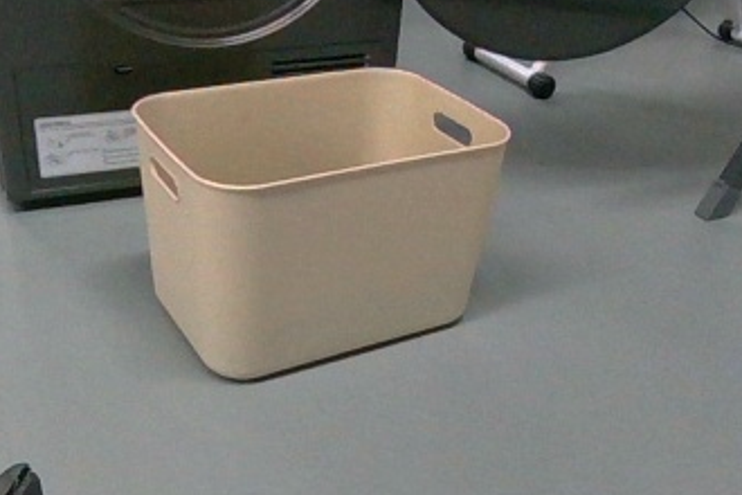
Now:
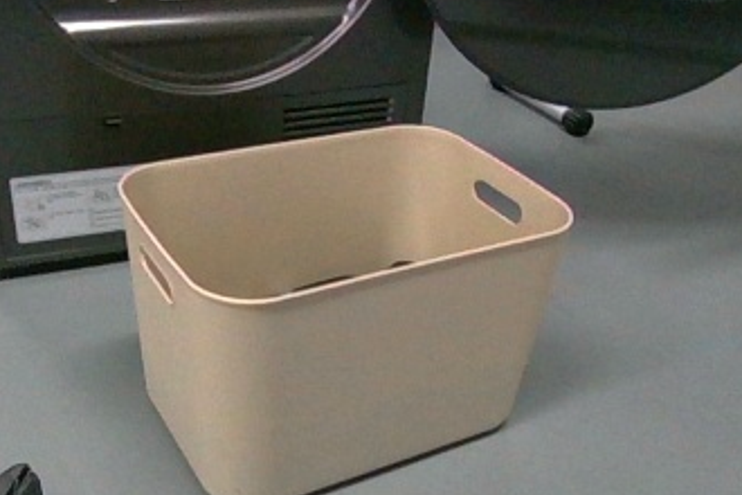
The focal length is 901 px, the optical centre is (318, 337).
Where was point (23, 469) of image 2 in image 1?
on the gripper
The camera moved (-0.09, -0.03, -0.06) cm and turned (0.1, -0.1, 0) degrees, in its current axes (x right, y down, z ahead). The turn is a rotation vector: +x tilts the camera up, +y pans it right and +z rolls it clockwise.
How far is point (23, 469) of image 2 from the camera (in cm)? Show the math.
In image 1: it moves with the camera, so can't triangulate
Depth: about 10.3 cm
